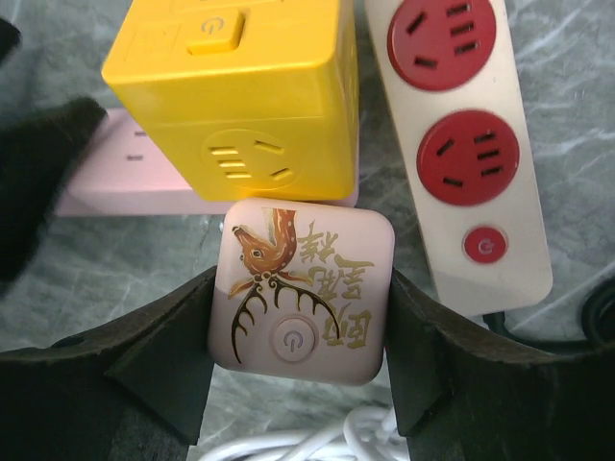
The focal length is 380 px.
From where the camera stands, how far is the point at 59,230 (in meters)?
0.22

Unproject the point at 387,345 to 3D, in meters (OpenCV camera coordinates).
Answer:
(0.026, 0.041, 0.131)

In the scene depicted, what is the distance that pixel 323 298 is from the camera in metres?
0.12

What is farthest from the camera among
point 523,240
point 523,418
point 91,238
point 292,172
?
point 91,238

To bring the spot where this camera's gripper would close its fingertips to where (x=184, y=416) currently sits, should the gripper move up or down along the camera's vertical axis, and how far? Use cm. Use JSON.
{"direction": "down", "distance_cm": 3.4}

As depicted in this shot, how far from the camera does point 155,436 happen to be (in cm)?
8.7

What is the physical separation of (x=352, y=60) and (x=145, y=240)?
0.15 meters

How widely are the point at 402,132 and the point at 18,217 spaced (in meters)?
0.15

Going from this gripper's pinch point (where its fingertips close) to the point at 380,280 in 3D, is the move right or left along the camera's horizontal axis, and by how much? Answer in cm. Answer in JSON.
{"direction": "right", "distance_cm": 2.6}

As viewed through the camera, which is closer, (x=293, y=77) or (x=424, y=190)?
(x=293, y=77)

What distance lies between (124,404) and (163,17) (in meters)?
0.09

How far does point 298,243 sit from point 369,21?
0.280 feet

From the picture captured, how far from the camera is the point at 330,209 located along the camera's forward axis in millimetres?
123

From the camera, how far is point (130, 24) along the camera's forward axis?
0.322 feet

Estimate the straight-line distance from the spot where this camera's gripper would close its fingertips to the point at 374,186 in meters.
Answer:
0.06

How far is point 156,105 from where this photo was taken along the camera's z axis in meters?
0.10

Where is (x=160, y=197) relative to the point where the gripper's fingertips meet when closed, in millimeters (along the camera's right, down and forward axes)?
(-59, -31, 8)

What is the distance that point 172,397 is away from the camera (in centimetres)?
9.6

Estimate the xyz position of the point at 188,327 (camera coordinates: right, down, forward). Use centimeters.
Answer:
(-3.6, 2.8, 10.7)

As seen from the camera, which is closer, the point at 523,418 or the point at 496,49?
the point at 523,418

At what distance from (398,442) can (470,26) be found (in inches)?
7.49

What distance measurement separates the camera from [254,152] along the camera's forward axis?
109mm

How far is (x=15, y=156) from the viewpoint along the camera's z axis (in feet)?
0.44

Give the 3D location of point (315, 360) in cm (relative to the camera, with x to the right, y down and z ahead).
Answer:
(0.0, 4.1, 11.8)

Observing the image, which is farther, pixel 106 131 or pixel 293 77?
pixel 106 131

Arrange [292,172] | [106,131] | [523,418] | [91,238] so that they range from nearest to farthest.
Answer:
[523,418] → [292,172] → [106,131] → [91,238]

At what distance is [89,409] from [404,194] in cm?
15.0
